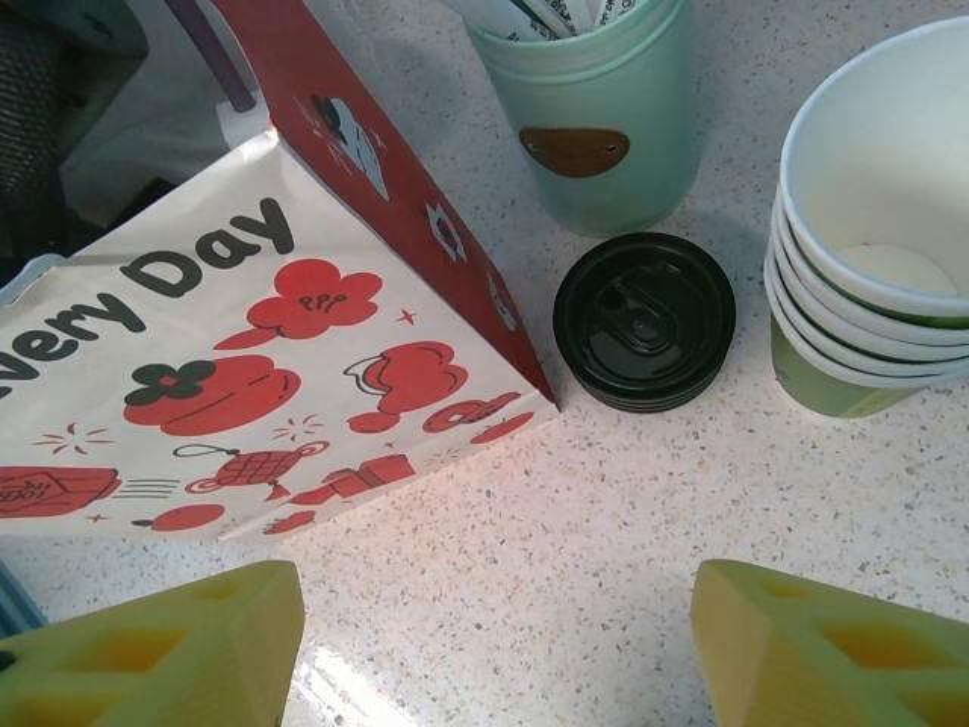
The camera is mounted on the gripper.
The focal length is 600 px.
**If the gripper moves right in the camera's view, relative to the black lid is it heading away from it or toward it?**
toward it

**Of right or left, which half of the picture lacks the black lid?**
left

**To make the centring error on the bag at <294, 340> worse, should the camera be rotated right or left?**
right

